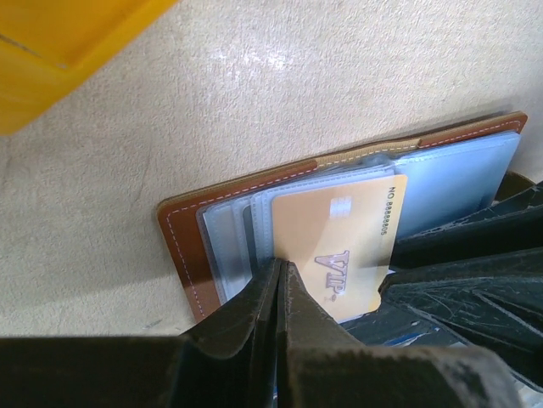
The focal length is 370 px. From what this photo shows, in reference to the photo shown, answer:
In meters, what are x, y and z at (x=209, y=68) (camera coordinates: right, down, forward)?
(-0.016, -0.036, 0.099)

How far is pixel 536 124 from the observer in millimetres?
176

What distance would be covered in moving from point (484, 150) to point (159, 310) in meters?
0.154

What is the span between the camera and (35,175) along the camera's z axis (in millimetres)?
100

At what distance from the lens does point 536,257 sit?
4.92 inches

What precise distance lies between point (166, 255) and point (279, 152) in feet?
0.182

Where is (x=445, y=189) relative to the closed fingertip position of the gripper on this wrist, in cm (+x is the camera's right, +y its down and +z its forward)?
(7.4, -3.2, 0.9)

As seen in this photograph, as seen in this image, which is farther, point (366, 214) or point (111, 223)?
point (366, 214)

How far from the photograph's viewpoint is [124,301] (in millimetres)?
141

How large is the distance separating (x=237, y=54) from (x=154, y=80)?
0.023 metres

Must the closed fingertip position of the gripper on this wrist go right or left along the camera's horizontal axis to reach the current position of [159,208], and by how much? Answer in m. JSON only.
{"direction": "left", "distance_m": 0.039}

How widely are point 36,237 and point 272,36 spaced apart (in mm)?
89

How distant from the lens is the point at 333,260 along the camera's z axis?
157 mm

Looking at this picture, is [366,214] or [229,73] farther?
[366,214]

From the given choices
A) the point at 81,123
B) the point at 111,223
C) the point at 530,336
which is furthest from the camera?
the point at 530,336

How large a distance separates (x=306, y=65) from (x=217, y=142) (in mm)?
36

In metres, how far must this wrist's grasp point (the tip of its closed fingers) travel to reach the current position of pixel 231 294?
0.024

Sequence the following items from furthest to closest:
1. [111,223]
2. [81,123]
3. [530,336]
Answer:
[530,336]
[111,223]
[81,123]

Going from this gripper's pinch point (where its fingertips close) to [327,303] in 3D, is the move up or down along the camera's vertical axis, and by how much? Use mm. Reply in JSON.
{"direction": "down", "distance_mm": 22}

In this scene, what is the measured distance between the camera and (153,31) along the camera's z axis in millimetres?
89

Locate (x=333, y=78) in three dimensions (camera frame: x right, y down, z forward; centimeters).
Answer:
(2.0, -4.0, 11.5)

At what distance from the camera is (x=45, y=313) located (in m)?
0.131

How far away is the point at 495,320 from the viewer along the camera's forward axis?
14.3cm

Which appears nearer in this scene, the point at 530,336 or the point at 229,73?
the point at 229,73

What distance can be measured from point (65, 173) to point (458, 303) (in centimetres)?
14.8

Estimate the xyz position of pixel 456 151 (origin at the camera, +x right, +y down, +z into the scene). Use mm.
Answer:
(77, -22, 146)

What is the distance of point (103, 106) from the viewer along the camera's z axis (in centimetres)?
9.6
